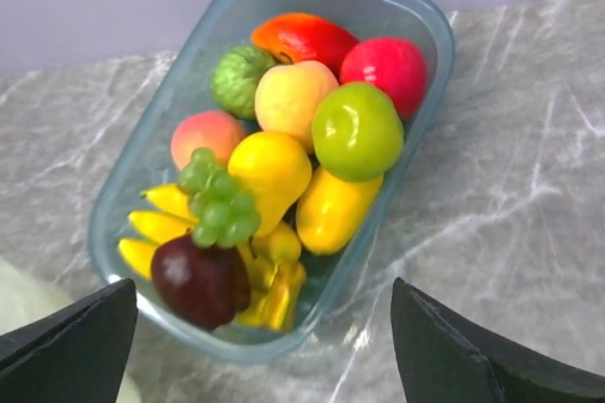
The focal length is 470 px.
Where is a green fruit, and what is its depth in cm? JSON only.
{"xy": [357, 128], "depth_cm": 34.5}
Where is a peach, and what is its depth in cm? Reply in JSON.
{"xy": [213, 128], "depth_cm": 44.4}
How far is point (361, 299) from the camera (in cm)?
42.9
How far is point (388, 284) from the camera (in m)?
0.423
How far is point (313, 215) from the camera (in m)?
0.405
